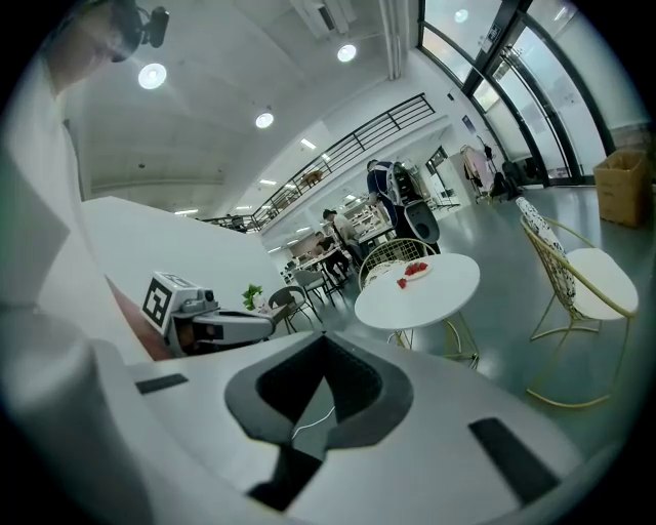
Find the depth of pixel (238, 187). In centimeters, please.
About 549.7 cm
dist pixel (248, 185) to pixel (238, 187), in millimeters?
About 466 mm
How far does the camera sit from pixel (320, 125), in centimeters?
About 423.9 cm
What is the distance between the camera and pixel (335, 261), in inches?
About 143.4 in
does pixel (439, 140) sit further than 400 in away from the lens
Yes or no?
No
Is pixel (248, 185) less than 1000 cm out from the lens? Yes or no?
Yes
